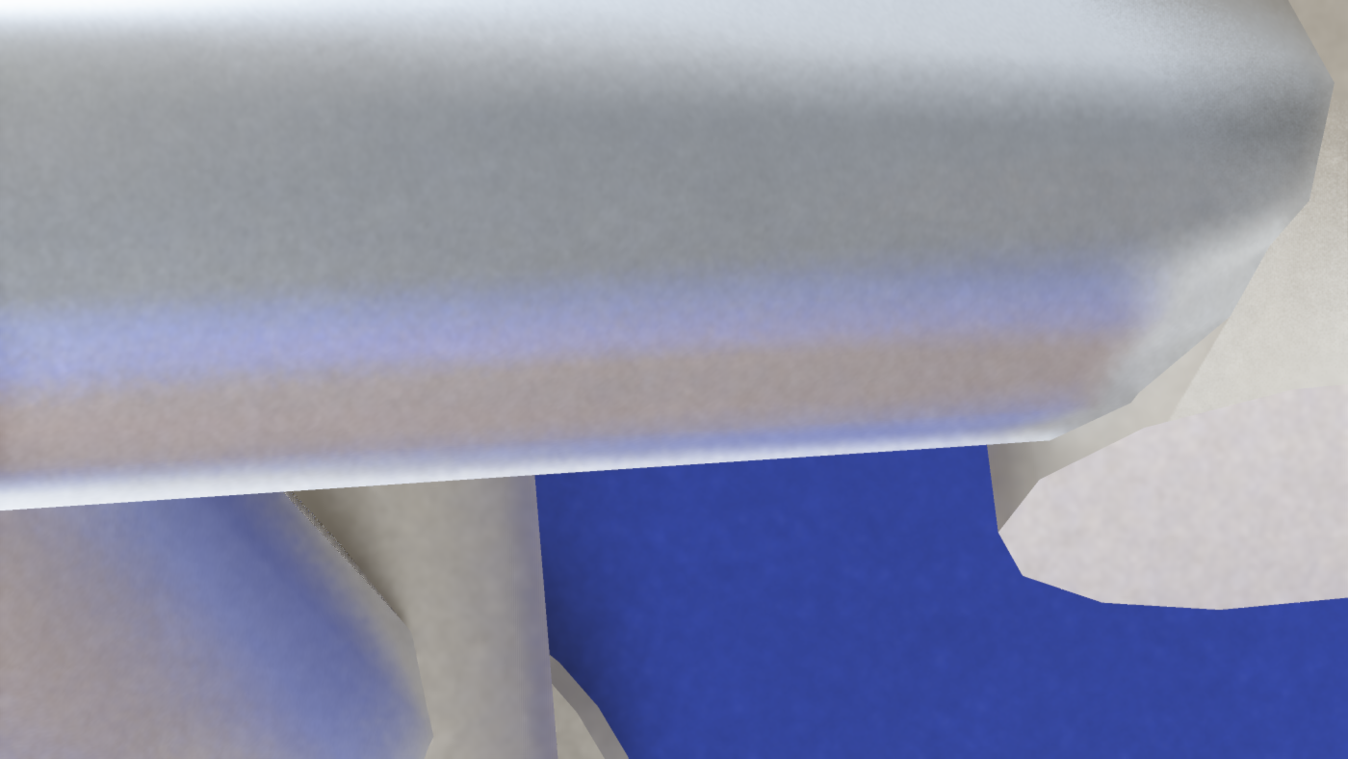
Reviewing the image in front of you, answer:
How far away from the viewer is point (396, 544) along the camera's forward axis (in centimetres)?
54.7

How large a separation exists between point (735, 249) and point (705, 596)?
0.27 m

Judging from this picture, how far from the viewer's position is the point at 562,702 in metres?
0.64

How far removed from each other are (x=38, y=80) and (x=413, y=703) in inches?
7.40

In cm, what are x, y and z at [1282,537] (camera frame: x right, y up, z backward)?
(8.4, -2.2, -52.8)

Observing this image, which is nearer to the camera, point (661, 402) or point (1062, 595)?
point (661, 402)

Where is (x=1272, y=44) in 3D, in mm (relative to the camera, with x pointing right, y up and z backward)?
(76, 43, -487)

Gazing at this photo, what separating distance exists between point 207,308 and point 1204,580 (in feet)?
0.69

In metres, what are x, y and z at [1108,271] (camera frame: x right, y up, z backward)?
(0.053, 0.013, -0.463)

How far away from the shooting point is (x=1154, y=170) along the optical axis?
1.526 feet

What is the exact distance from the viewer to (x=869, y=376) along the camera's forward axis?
447mm

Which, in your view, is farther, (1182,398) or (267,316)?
(1182,398)

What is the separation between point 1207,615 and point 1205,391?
0.21m

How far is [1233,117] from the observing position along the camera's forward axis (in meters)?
0.48

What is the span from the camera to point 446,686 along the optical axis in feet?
1.78

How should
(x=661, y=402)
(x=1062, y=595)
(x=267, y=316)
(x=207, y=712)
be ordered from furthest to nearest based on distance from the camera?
1. (x=1062, y=595)
2. (x=207, y=712)
3. (x=661, y=402)
4. (x=267, y=316)

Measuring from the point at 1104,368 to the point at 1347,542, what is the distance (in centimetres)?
7.4

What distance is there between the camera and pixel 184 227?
1.213 ft

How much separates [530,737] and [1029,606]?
150 mm

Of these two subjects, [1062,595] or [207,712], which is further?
[1062,595]

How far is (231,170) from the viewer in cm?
37.3

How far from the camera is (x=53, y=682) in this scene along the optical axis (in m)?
0.43

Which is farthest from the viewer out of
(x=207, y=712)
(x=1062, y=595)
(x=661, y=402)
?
(x=1062, y=595)
